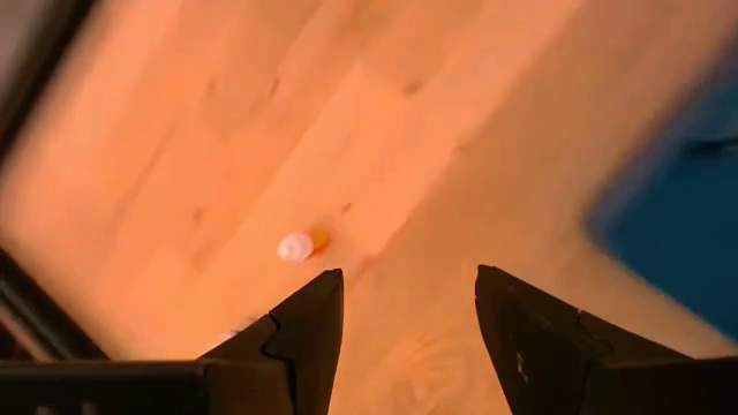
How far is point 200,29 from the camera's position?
27.6cm

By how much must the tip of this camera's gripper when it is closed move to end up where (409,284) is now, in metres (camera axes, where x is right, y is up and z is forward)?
(0.015, -0.029, 0.140)

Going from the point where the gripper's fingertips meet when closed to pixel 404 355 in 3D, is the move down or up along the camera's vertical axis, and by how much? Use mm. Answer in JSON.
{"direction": "down", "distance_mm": 78}

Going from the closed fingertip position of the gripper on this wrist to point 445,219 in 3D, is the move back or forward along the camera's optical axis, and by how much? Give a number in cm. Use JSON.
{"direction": "forward", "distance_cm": 13.4}

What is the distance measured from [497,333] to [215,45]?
280 mm

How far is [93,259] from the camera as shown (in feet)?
0.977

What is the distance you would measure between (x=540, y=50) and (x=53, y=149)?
0.377m

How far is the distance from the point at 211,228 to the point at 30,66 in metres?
0.201

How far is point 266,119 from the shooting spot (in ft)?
0.876

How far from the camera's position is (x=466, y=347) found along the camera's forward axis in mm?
242

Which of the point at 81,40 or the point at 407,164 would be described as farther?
the point at 81,40

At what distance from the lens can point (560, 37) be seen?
22.8 cm

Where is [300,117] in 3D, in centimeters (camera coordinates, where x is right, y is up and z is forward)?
(-5.0, 6.6, 26.2)

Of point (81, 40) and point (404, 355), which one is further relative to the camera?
point (81, 40)

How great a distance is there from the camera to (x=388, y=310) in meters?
0.252

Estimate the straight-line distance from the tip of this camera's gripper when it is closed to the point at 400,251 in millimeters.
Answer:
141

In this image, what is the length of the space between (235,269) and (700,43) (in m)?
0.327

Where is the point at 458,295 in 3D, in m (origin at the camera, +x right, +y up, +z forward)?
(0.056, -0.055, 0.243)

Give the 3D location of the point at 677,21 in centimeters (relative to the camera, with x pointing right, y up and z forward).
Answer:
(17.8, 11.1, 21.5)

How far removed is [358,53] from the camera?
253 millimetres

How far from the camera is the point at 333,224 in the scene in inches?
10.18

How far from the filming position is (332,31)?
25.6 centimetres

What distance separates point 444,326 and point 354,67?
0.604 feet

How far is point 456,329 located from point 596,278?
92 millimetres

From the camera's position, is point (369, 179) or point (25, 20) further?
point (25, 20)
